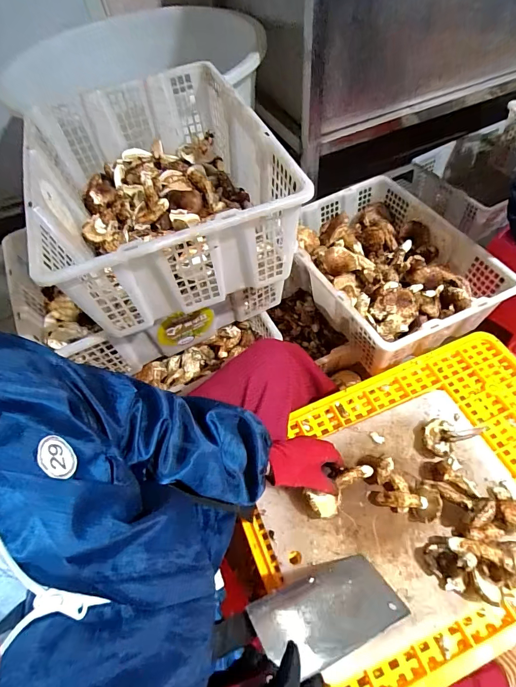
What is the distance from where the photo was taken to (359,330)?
0.77 metres

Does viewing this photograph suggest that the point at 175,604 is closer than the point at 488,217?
Yes

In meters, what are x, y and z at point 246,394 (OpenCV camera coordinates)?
(-0.017, 0.076, 0.547)

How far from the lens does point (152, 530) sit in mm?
275

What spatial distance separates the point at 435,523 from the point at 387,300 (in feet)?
1.48

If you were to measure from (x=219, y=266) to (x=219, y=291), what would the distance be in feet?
0.18

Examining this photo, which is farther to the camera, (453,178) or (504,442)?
(453,178)

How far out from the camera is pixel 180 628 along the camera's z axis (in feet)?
0.89

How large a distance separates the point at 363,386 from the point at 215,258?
375mm

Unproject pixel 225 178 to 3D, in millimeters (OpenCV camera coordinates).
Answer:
(-63, -318, 697)

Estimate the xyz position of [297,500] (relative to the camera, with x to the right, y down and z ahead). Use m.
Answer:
(0.063, 0.249, 0.572)

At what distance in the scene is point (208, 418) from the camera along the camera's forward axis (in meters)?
0.48

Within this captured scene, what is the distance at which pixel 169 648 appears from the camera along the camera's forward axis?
0.838 ft

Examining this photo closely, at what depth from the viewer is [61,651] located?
197 mm

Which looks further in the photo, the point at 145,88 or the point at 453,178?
the point at 453,178

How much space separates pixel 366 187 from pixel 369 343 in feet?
1.54

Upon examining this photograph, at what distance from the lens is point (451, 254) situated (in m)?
0.87

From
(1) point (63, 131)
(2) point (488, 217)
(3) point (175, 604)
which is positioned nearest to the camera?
(3) point (175, 604)

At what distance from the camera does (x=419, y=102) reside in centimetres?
100.3

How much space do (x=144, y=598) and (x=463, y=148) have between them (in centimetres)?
160.1

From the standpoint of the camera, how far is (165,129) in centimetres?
76.3

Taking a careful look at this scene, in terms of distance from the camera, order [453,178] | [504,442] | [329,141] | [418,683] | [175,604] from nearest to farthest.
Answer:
[175,604]
[418,683]
[504,442]
[329,141]
[453,178]

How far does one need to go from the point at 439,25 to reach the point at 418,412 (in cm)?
101.2
